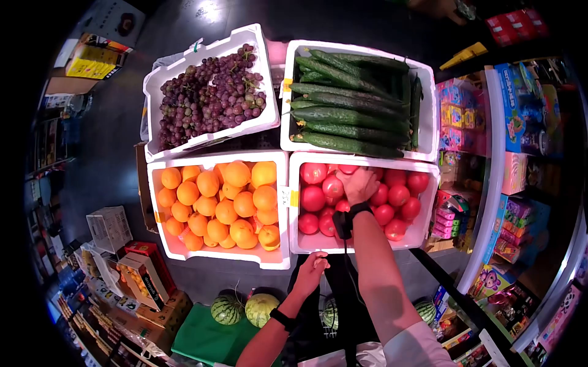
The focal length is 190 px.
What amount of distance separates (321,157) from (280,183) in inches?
5.02

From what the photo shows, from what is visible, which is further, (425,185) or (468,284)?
(425,185)

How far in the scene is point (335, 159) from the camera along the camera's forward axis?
47.7 cm

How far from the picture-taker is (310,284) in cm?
40.8

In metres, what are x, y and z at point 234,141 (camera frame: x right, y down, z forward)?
(-0.405, -0.258, 0.881)

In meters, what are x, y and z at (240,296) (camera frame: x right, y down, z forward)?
(-0.525, 0.761, 1.142)

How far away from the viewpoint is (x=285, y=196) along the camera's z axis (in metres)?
0.499

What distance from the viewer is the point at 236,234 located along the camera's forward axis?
53.6 centimetres

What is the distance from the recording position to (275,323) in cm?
33.3

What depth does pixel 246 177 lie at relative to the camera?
0.515 meters

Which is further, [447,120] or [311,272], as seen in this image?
[447,120]

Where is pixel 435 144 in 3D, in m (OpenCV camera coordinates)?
(0.393, -0.151, 0.502)

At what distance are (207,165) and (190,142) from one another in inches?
5.21

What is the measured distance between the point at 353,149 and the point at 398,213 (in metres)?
0.281

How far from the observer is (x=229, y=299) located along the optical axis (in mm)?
1060

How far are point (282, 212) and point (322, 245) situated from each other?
168 mm

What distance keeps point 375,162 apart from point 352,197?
0.405 feet

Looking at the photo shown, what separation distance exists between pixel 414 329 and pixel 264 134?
94.6cm

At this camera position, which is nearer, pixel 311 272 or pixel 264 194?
pixel 311 272

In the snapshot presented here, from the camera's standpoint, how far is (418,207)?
55.1cm

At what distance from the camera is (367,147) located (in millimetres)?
458
